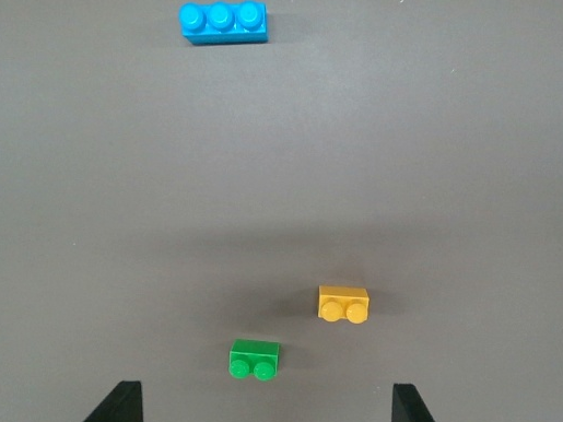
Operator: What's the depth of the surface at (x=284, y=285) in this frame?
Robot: About 22.2 inches.
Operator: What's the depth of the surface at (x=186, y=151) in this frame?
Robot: About 21.3 inches.
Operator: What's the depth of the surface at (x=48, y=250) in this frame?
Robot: About 22.4 inches.
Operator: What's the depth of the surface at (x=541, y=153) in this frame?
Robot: About 20.6 inches.
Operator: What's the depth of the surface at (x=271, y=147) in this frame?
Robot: About 21.1 inches.
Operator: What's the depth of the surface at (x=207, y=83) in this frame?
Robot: About 20.7 inches.
